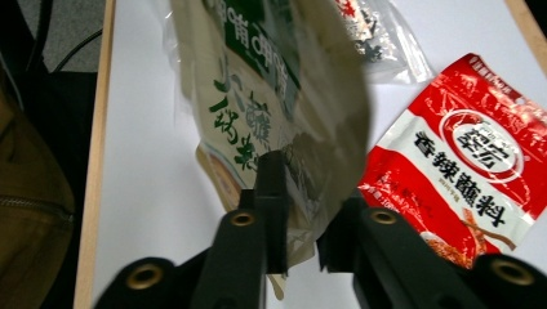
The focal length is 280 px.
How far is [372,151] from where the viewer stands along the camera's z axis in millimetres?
264

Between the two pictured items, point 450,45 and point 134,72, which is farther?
point 450,45

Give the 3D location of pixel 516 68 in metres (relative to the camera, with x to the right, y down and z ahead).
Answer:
(0.308, -0.108, 0.352)

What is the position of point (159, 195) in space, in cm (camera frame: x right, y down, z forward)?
(-8.8, 3.2, 21.7)

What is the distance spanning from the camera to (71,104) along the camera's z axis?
12.35 inches

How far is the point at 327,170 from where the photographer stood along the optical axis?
7.5cm

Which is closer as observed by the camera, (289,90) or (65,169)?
(289,90)

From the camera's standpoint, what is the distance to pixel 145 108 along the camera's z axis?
239 millimetres

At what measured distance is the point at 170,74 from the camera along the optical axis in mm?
255

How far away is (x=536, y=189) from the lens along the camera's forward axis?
26.7 cm

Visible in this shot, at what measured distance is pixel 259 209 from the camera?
0.256 ft

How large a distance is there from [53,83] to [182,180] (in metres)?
0.235

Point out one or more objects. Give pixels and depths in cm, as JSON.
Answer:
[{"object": "sachet", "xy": [278, 97], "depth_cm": 8.4}]

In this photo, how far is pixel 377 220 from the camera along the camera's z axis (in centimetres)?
7.0

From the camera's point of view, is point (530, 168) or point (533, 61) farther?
point (533, 61)

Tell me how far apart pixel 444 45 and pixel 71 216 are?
45.5cm

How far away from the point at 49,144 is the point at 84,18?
0.996m

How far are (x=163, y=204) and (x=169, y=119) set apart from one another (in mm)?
73
